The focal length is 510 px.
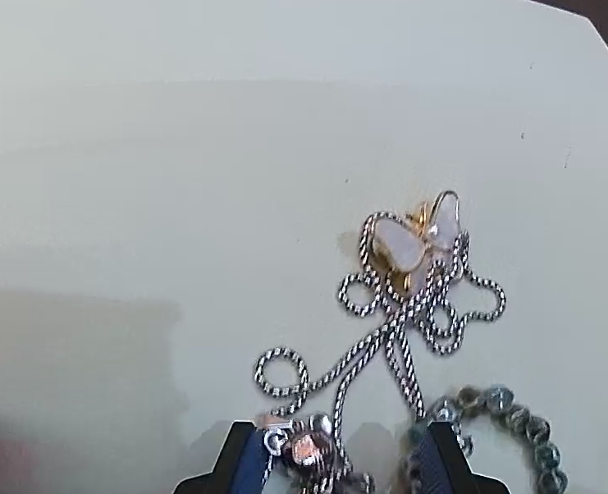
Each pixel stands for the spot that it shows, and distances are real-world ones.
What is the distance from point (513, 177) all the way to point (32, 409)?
18.3cm

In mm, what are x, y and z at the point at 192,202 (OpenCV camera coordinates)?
(-33, -13, 146)

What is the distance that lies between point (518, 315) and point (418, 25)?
0.453ft

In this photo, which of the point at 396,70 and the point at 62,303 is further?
the point at 396,70

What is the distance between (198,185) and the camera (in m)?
0.149

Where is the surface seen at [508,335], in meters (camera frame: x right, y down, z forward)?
(0.067, 0.028, 0.156)

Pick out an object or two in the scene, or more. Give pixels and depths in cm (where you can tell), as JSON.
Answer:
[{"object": "silver chain", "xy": [400, 334]}, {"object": "grey-green bead bracelet", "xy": [532, 441]}, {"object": "white butterfly pendant", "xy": [413, 240], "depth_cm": 15.5}, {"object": "white bench", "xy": [89, 194], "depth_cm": 13.8}]

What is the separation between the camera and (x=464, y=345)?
0.491 ft

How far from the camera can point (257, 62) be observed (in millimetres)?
176

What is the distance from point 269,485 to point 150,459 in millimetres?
31

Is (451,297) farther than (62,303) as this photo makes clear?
Yes

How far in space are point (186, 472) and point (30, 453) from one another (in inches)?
1.60

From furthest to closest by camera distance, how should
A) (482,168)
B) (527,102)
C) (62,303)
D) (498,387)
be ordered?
(527,102) → (482,168) → (498,387) → (62,303)

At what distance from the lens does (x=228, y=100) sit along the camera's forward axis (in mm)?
165

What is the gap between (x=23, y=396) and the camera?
0.360 ft

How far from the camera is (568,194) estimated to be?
7.60 inches

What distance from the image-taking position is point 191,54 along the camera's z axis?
170 mm

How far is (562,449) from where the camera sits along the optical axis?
14.2 cm
